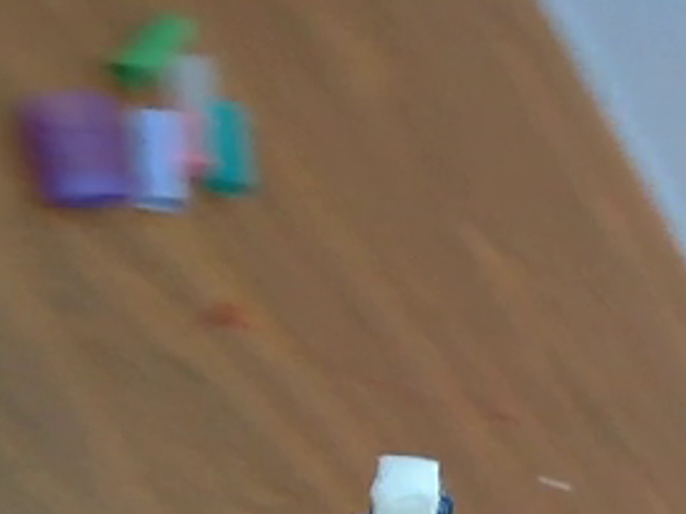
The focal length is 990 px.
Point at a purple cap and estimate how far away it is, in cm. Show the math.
Pixel: (72, 130)
Endpoints: (66, 92), (84, 207)
Apparent size = sqrt((84 - 66)^2 + (207 - 92)^2) = 116 px
Actual size ≈ 3.4 cm
Depth = focal length * actual size / apparent size = 990 * 3.4 / 116 = 29.0 cm
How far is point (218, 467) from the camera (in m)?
0.314
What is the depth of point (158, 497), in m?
0.296
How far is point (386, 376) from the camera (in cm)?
37.8
